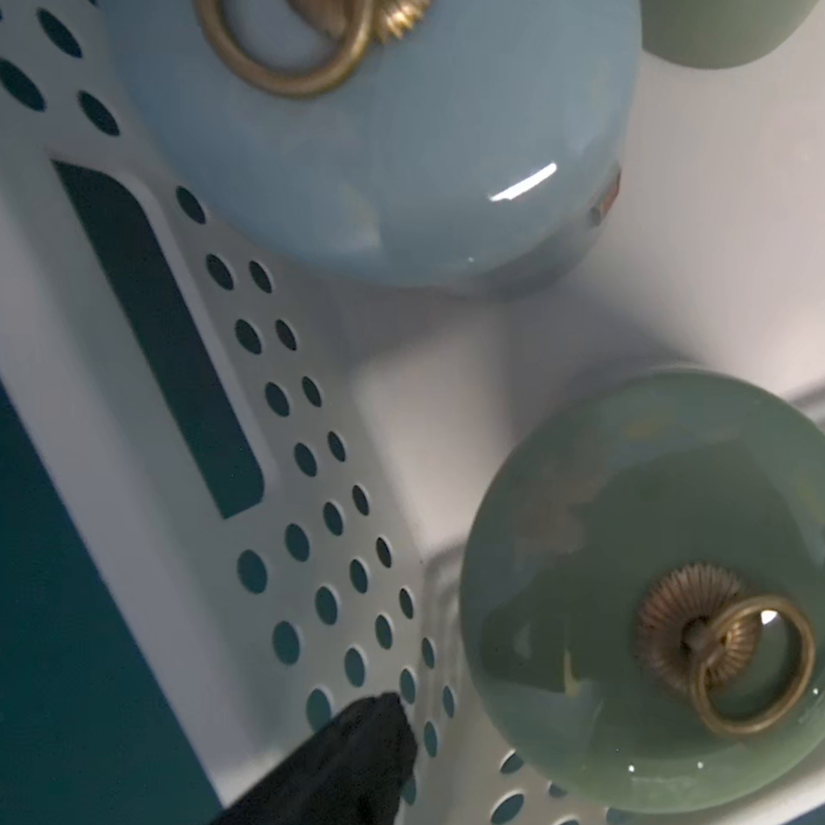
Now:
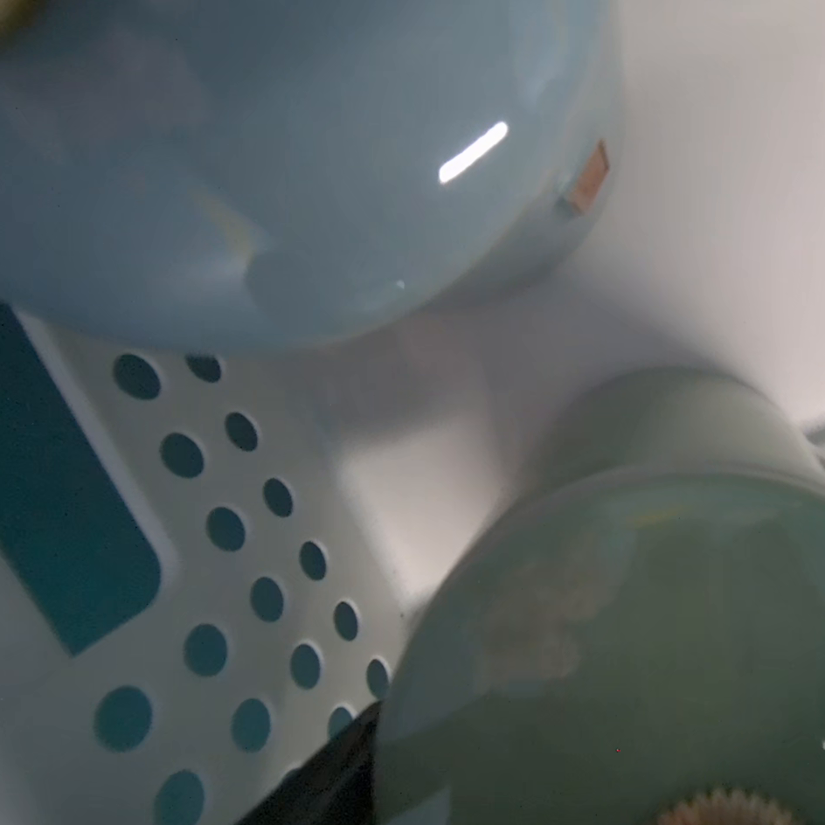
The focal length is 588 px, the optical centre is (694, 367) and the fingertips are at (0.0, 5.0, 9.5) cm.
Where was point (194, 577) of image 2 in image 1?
[287, 488]
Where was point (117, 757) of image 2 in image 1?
[250, 595]
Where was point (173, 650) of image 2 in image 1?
[277, 536]
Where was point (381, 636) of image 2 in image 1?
[407, 571]
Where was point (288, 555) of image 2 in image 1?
[345, 491]
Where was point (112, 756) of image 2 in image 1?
[247, 593]
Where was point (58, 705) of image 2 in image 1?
[217, 548]
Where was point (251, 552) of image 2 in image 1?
[321, 481]
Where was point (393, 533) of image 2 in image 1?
[417, 494]
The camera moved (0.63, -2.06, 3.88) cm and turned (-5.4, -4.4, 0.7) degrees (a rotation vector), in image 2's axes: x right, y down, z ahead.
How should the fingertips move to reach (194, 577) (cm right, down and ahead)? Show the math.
In image 1: (287, 488)
Lens distortion: small
Without the rotation = (287, 488) rotated by (5.4, 4.4, -0.7) degrees = (357, 431)
Shift in x = 357 − 194 = 163 px
Pixels from centre = 357 − 694 = -337 px
Depth = (focal length × move right − pixels from centre × move ahead) ÷ shift = (588 × 0.63 − (-337) × 3.88) ÷ 163 = (370.44 − (-1307.56)) ÷ 163 = 1678 ÷ 163 = 10.3 cm
Right of the camera ≈ -8.8 cm
Down from the camera ≈ 3.4 cm
From the fingertips = (right, down, depth) − fingertips = (-8.8, 3.4, 10.3) − (0.0, 5.0, 9.5) = (-8.8, -1.6, 0.8) cm
Is that point where the fingertips would close? no
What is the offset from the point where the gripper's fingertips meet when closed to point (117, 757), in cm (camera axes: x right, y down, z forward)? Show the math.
In image 1: (250, 595)
Lens distortion: small
Without the rotation = (250, 595) rotated by (5.4, 4.4, -0.7) degrees = (331, 528)
Shift in y = 528 − 757 = -229 px
Pixels from centre = 528 − 367 = 161 px
Depth = (focal length × move down − pixels from centre × move ahead) ÷ shift = (588 × (-2.06) − 161 × 3.88) ÷ (-229) = (-1211.28 − 624.68) ÷ (-229) = -1835.96 ÷ (-229) = 8.0 cm
Right of the camera ≈ -7.9 cm
Down from the camera ≈ 5.0 cm
From the fingertips = (right, down, depth) − fingertips = (-7.9, 5.0, 8.0) − (0.0, 5.0, 9.5) = (-7.9, 0.0, -1.5) cm
Is that point where the fingertips would close? no
